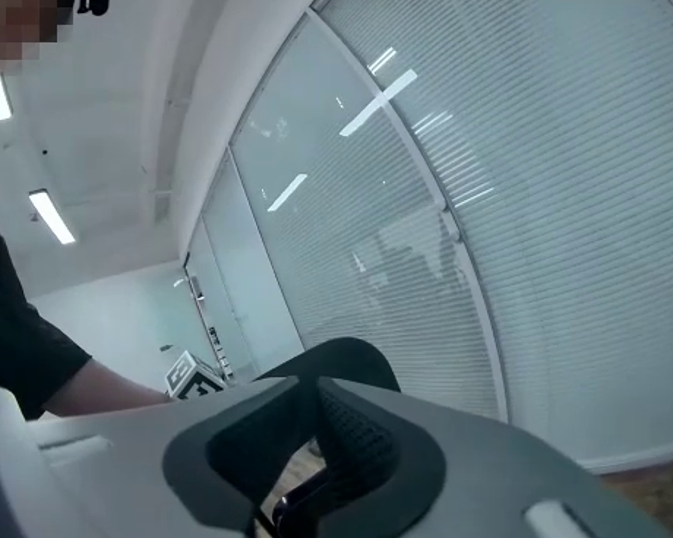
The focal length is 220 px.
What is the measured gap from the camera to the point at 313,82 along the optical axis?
2.960 feet

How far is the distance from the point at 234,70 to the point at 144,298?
13.508ft

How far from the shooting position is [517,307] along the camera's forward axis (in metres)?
0.623

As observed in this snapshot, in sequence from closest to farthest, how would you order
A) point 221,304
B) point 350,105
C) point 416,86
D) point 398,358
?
1. point 416,86
2. point 350,105
3. point 398,358
4. point 221,304

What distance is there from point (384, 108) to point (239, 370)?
3.556m

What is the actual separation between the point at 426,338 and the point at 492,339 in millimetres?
264

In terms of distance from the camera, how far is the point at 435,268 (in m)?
0.789

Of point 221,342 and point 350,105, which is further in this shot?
point 221,342

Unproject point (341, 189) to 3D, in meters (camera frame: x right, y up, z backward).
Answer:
(0.026, 0.365, -0.981)

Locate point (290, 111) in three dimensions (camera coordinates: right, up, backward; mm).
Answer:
(-241, 874, -1057)

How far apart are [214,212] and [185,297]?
2726 mm

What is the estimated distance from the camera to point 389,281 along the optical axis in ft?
3.066

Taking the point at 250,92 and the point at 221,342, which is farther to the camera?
the point at 221,342

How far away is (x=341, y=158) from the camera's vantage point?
3.064 feet

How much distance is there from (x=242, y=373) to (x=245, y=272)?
75.81 inches

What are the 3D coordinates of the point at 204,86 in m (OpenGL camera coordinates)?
(-1.303, 1.869, -1.633)

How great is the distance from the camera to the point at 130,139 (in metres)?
1.895

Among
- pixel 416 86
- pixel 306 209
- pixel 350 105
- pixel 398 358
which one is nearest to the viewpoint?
pixel 416 86

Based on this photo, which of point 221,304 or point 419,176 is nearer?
point 419,176

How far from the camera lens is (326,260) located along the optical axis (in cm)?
116.4

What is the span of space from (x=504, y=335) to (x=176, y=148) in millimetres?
3964

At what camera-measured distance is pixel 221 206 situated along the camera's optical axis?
1974 millimetres

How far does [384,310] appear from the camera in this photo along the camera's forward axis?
0.992 meters
